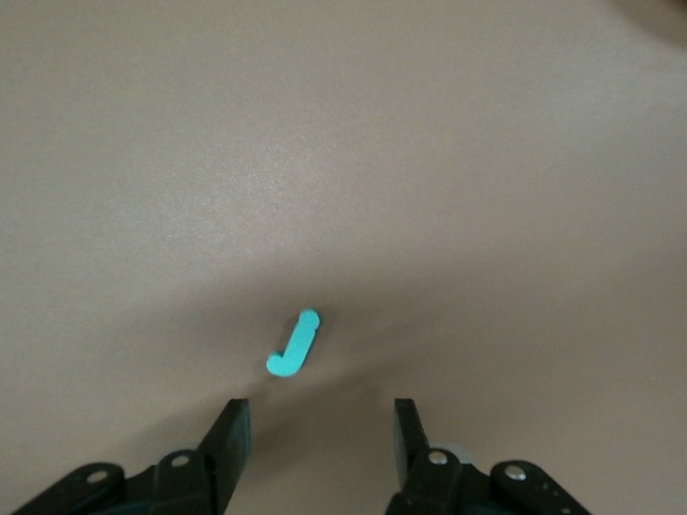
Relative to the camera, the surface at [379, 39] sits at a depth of 20cm.
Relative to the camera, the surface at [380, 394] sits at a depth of 21cm.
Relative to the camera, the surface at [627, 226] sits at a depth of 22cm.
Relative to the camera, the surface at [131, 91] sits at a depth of 19cm.
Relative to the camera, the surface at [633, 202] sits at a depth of 22cm.
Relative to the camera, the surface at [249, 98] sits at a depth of 19cm.
